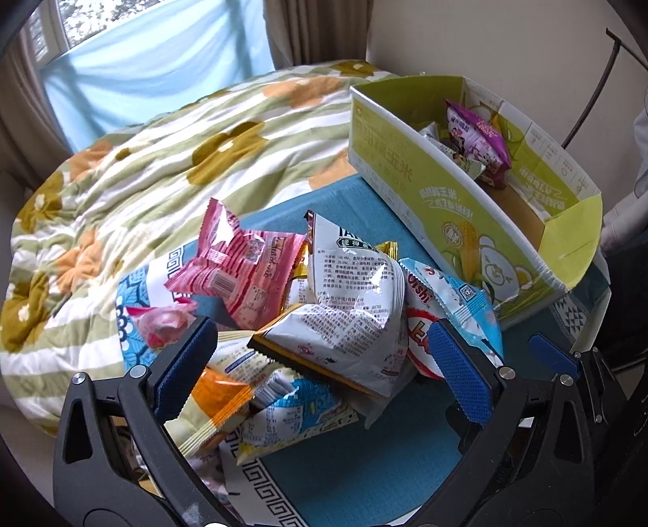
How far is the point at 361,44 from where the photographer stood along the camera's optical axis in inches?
41.02

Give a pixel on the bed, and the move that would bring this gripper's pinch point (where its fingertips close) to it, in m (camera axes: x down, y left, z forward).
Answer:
[141, 162], offset (-0.325, 0.609, 0.506)

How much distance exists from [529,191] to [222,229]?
448 millimetres

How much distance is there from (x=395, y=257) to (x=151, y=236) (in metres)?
0.592

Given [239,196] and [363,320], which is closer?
[363,320]

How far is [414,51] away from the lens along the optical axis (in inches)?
32.27

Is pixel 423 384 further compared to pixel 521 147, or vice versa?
pixel 521 147

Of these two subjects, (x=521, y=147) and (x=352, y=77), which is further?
(x=352, y=77)

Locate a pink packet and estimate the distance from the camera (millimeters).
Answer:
[242, 268], 218 millimeters

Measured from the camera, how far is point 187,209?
22.27 inches

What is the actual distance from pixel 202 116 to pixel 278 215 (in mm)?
741

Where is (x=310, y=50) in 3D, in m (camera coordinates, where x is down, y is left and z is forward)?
(-1.043, 0.066, 0.999)

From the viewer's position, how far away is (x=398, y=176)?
0.257m

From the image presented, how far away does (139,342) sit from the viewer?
23.3cm

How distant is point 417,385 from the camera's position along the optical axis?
20.9 centimetres

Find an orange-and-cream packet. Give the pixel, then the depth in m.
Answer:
(210, 401), 0.128 m

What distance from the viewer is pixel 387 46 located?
0.936 m

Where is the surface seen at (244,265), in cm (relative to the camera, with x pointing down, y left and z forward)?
(1.5, 7.1, 22.0)

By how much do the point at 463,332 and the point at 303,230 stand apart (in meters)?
0.218

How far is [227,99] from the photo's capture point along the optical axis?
2.591 ft
